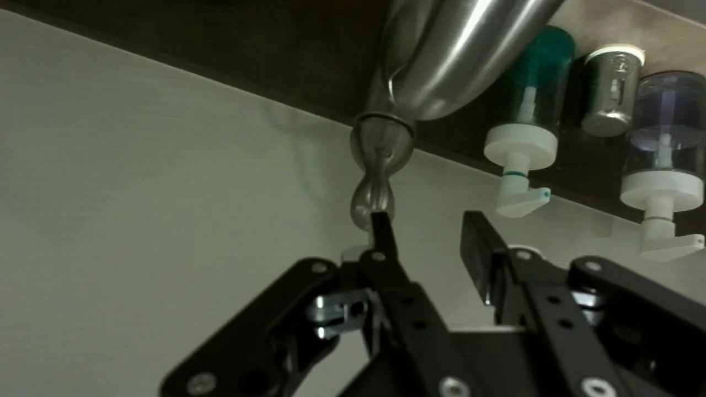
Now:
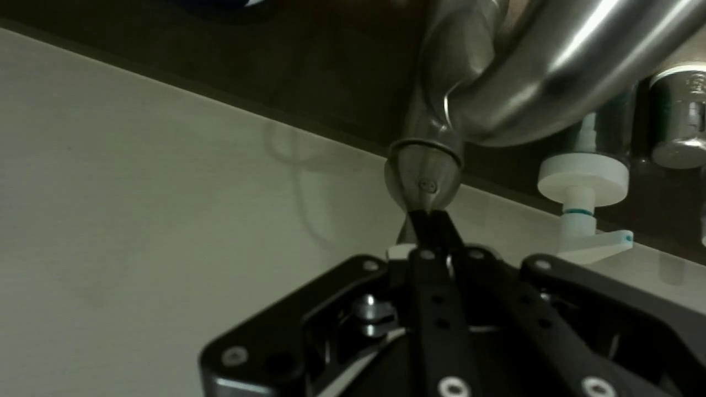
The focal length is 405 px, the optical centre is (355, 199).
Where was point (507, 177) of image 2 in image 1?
[463, 145]
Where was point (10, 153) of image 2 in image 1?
[16, 125]
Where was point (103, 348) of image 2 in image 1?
[112, 295]
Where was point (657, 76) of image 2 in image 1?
[590, 55]
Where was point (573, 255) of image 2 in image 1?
[507, 210]
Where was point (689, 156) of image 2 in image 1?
[609, 126]
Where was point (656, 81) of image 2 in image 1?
[589, 59]
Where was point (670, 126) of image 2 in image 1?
[596, 100]
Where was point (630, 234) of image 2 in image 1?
[547, 190]
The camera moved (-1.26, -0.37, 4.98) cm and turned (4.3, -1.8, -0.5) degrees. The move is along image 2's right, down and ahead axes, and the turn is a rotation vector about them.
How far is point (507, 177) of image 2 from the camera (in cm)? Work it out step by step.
In image 1: (463, 145)
Lens distortion: small
With the camera's turn undone = (463, 145) rotated by (-4.3, 1.8, 0.5) degrees = (476, 176)
Parallax in x = 476 - 507 = -31 px
Pixels from centre = 476 - 355 = 121 px
Depth = (focal length * move right - pixels from centre * move ahead) / parallax = (405 * (-1.26) - 121 * 4.98) / (-31) = (-510.3 - 602.58) / (-31) = -1112.88 / (-31) = 35.9 cm
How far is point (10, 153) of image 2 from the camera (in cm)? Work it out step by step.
In image 1: (16, 125)
Lens distortion: small
With the camera's turn undone = (16, 125) rotated by (-4.3, 1.8, 0.5) degrees = (41, 155)
Parallax in x = 41 - 10 = 31 px
Pixels from centre = 41 - 355 = -314 px
Depth = (focal length * move right - pixels from centre * move ahead) / parallax = (405 * (-1.26) - (-314) * 4.98) / 31 = (-510.3 - (-1563.72)) / 31 = 1053.42 / 31 = 34.0 cm
